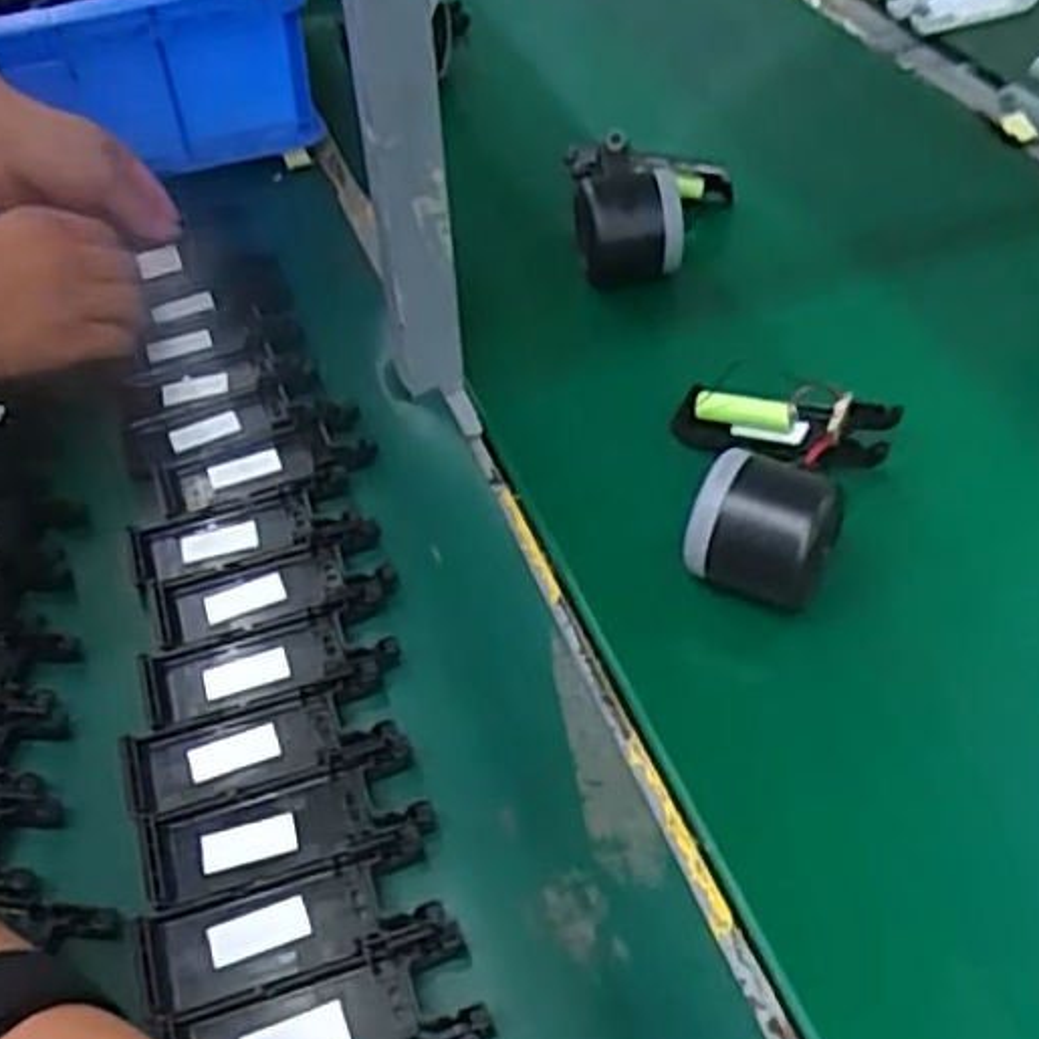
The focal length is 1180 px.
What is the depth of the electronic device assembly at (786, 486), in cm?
54.0
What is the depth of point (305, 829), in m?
0.432
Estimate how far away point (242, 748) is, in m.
0.458
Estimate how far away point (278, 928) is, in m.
0.404
